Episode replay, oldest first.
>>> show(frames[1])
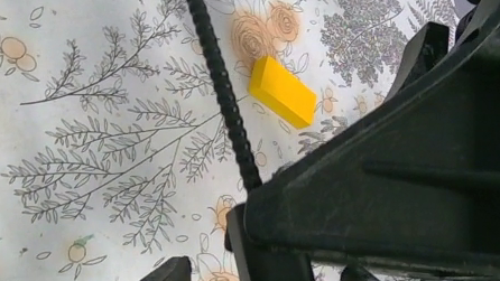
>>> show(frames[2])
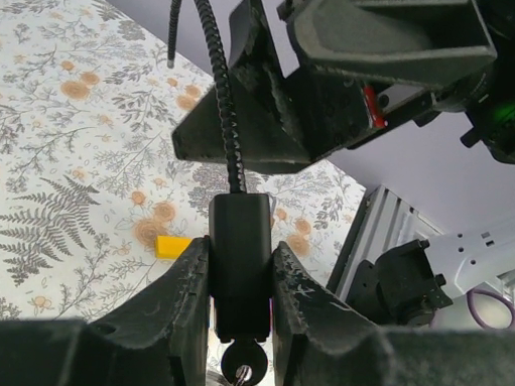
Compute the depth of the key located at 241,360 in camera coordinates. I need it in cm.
Around 11.8 centimetres.

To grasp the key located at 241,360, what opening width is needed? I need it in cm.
Around 1.3 centimetres.

